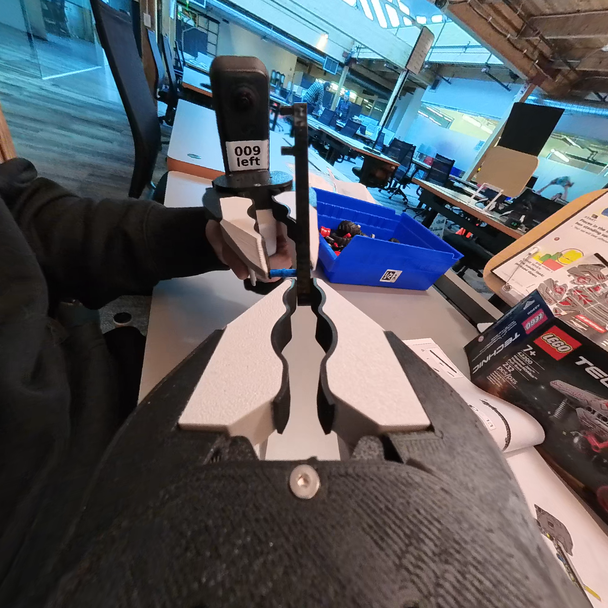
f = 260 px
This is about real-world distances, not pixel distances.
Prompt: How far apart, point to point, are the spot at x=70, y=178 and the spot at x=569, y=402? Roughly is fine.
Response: 275 cm.

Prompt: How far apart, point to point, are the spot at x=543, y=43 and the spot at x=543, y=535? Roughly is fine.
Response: 786 cm.

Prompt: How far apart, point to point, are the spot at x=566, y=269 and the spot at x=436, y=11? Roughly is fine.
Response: 578 cm.

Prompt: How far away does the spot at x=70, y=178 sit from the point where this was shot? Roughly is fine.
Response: 186 cm.

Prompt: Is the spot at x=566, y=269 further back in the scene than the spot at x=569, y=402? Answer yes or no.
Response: Yes.

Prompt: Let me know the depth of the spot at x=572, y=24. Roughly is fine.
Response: 409 cm.

